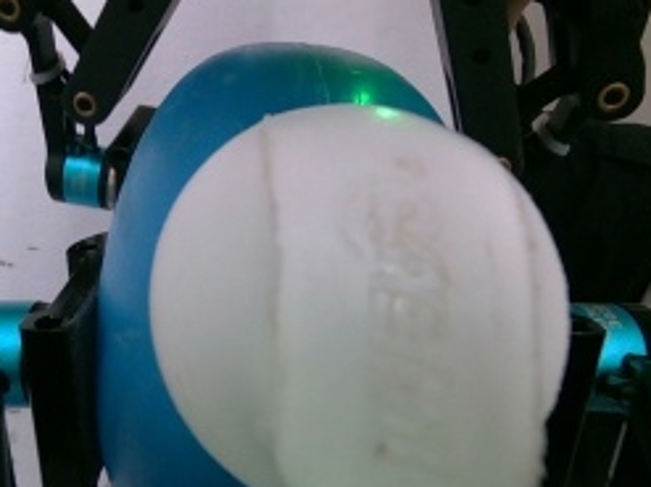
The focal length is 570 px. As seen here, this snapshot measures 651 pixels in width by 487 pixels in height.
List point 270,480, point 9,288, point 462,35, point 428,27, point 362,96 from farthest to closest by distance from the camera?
1. point 428,27
2. point 9,288
3. point 462,35
4. point 362,96
5. point 270,480

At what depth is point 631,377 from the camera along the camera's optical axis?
3.30 inches

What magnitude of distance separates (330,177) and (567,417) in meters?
0.054

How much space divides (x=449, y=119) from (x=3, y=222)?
0.224 meters

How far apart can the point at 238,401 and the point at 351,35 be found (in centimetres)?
27.6

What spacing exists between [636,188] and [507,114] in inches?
12.11

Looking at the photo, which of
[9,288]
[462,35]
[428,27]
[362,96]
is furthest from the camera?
[428,27]

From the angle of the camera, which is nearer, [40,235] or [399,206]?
[399,206]

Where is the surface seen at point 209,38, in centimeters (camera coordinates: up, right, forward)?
(10.5, -5.9, 28.8)

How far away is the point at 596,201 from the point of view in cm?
40.0

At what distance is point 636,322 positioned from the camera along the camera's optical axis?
3.64 inches

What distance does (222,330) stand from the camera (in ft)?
0.197

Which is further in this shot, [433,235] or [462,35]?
[462,35]

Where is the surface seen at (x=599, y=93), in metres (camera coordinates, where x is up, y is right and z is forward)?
(0.033, 0.060, 0.139)

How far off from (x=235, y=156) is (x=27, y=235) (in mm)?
226

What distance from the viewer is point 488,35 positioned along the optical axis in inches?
5.13

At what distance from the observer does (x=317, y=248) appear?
5.8cm

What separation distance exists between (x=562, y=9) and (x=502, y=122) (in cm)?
3.0

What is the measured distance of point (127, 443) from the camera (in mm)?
76

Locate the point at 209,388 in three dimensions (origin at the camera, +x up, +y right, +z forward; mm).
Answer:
(-16, -13, 61)

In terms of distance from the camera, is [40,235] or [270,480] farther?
[40,235]

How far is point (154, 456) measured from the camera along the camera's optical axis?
0.244 ft

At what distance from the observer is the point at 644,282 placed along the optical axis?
1.299 ft
